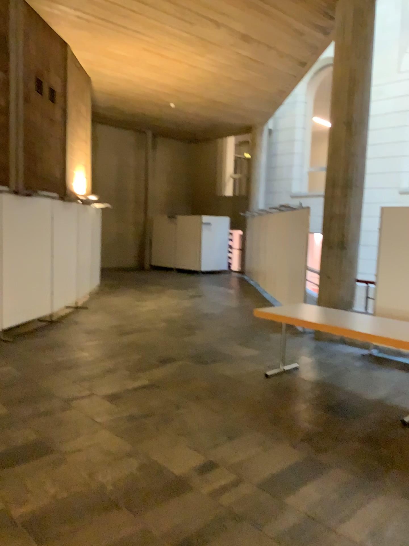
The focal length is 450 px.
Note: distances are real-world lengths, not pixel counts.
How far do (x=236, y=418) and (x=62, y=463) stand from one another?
146 centimetres

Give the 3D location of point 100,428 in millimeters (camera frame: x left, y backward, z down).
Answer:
(807, -3535, 1259)

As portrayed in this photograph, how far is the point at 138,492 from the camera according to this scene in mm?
2713

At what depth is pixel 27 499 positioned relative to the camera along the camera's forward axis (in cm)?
261

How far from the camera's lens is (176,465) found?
304 cm

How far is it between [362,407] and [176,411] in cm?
172

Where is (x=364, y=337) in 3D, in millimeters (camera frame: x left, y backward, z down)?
(-1432, -4043, 623)

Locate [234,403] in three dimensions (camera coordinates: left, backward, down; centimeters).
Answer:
(-28, -414, 124)

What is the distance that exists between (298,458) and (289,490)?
420mm

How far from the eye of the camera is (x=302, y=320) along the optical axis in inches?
180

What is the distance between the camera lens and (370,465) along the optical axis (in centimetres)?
315

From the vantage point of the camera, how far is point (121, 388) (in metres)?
4.38

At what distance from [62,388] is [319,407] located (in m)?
2.42

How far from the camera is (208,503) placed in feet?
8.66

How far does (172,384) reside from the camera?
454 centimetres

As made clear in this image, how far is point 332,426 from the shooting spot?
3.74 meters
